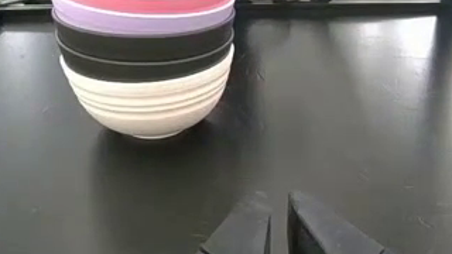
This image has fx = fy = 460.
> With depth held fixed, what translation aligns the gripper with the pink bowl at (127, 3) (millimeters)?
85mm left, then 34mm up
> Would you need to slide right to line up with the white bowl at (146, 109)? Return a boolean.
false
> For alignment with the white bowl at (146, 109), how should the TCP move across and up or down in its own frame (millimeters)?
80mm left, then 45mm down
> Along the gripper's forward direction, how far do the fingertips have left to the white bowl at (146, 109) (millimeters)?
237mm
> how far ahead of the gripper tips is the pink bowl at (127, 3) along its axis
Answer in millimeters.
226mm
